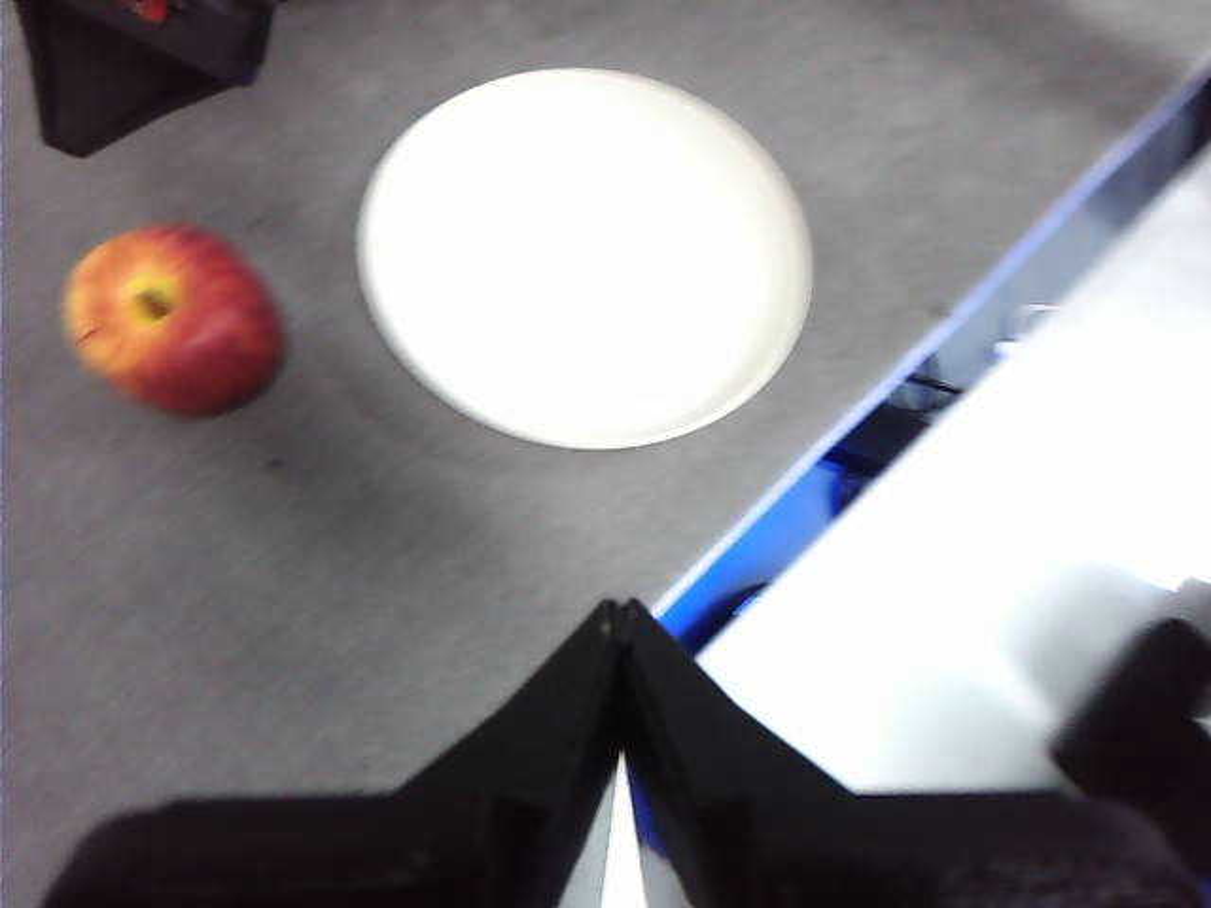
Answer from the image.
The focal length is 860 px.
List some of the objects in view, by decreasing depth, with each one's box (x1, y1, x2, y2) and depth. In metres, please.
white plate: [360, 70, 812, 448], 0.409 m
red apple: [64, 225, 284, 416], 0.317 m

